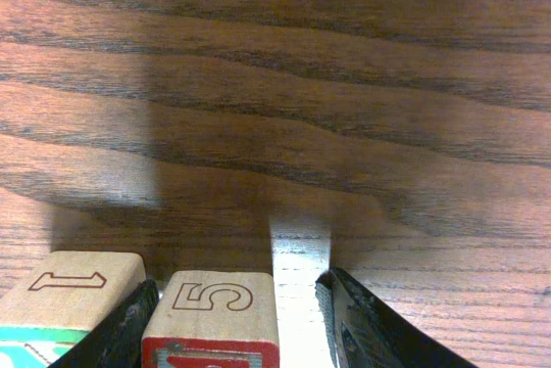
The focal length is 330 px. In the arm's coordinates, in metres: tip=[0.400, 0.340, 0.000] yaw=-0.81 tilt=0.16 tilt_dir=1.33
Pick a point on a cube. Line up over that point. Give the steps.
Cube: at (211, 327)
Where the gripper would land: (235, 292)
Offset right in the image ≈ -0.004 m
Offset up in the image ≈ 0.009 m, after correcting for the viewing angle (in raw pixels, the point is below the landing spot)
Image right, in the arm's axes = (cos(yaw), sin(yaw)) = (cos(-0.81), sin(-0.81)) = (0.689, -0.724)
Image up, in the arm's axes = (-sin(yaw), cos(yaw)) = (0.724, 0.689)
Move = offset right * image right + offset up * image up = -0.004 * (0.689, -0.724) + 0.009 * (0.724, 0.689) = (0.004, 0.009) m
New position = tip + move = (0.400, 0.340) + (0.004, 0.009) = (0.404, 0.349) m
Distance to move = sqrt(0.004^2 + 0.009^2) = 0.010 m
Lined up already (within 0.02 m)? 0.010 < 0.02, so yes
